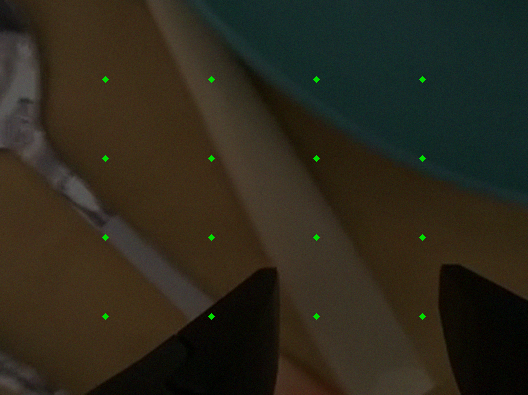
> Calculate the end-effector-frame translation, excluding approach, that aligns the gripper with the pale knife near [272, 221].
left 1.8 centimetres, up 1.1 centimetres
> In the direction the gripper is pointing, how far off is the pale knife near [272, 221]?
0.6 centimetres
